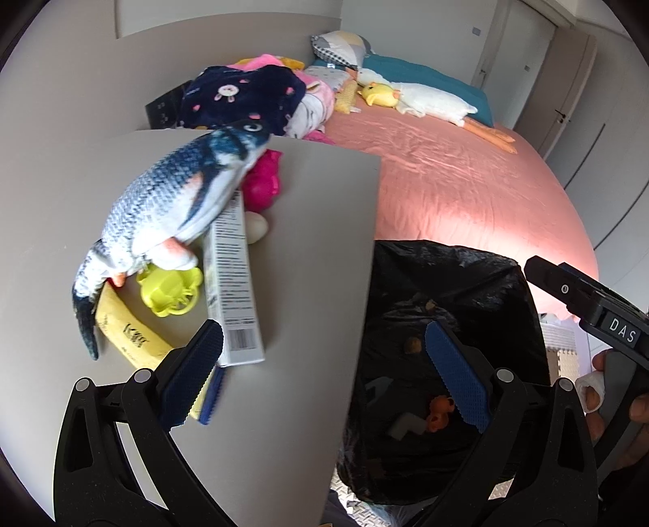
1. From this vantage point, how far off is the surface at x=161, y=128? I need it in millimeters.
It's roughly 424 mm from the lens.
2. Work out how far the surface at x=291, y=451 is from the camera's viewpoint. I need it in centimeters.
Approximately 13.5 cm.
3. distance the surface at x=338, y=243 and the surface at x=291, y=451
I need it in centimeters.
Best guess: 18.8 cm.
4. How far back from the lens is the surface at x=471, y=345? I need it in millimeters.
It's 461 mm away.
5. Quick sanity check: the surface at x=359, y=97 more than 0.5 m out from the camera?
Yes
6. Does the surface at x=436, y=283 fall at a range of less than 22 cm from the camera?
No
